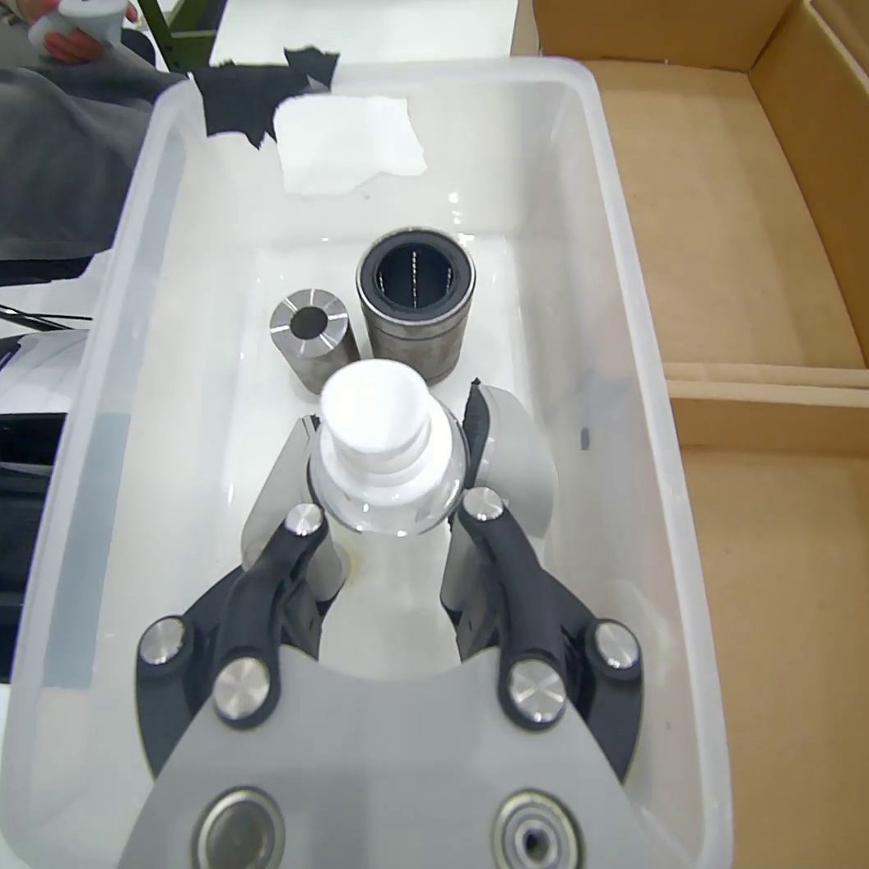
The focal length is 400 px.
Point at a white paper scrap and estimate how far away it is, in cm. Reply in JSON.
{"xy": [351, 144], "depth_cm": 19.7}
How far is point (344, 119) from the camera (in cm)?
18.4
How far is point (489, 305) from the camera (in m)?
0.24
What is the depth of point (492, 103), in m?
0.18
